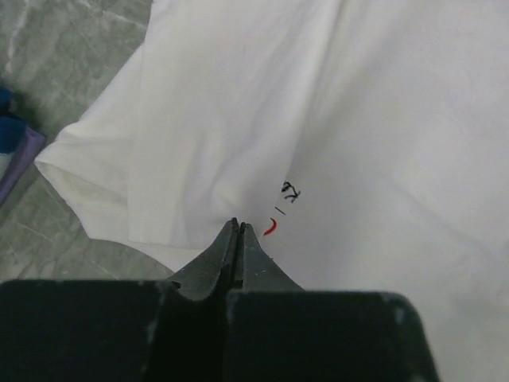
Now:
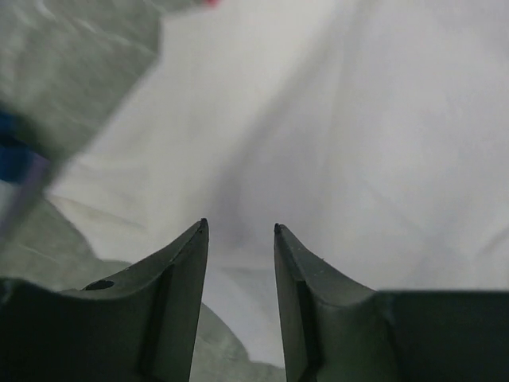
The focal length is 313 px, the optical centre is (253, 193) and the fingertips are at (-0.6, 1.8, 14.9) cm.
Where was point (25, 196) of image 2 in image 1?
[19, 171]
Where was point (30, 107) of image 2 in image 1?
[29, 84]
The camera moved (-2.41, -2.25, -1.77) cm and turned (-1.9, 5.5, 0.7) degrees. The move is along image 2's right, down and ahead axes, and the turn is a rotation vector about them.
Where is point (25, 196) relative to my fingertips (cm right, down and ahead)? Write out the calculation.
Same point in image 1: (19, 171)
Lens distortion: small
With the camera's turn undone = (19, 171) rotated by (1.9, -5.5, -0.7) degrees = (-33, 162)
Shift in x = -33 − 25 = -58 px
Pixels from centre = -33 − 253 = -286 px
Depth = (focal length × move right − pixels from centre × move ahead) / shift = (313 × (-2.41) − (-286) × (-1.77)) / (-58) = (-754.33 − 506.22) / (-58) = -1260.55 / (-58) = 21.7 cm
Right of the camera ≈ -16.0 cm
Down from the camera ≈ 0.3 cm
Offset = (right, down, depth) − fingertips = (-16.0, 0.3, 21.7) − (-0.6, 1.8, 14.9) = (-15.4, -1.5, 6.8) cm
Is that point where the fingertips would close? no
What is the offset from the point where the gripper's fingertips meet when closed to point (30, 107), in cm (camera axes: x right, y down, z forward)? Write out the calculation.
Same point in image 1: (29, 84)
Lens distortion: small
With the camera's turn undone = (29, 84) rotated by (1.9, -5.5, -0.7) degrees = (-25, 66)
Shift in x = -25 − 30 = -55 px
Pixels from centre = -25 − 253 = -278 px
Depth = (focal length × move right − pixels from centre × move ahead) / shift = (313 × (-2.41) − (-278) × (-1.77)) / (-55) = (-754.33 − 492.06) / (-55) = -1246.39 / (-55) = 22.7 cm
Right of the camera ≈ -16.4 cm
Down from the camera ≈ -6.3 cm
Offset = (right, down, depth) − fingertips = (-16.4, -6.3, 22.7) − (-0.6, 1.8, 14.9) = (-15.8, -8.1, 7.8) cm
Is that point where the fingertips would close? no
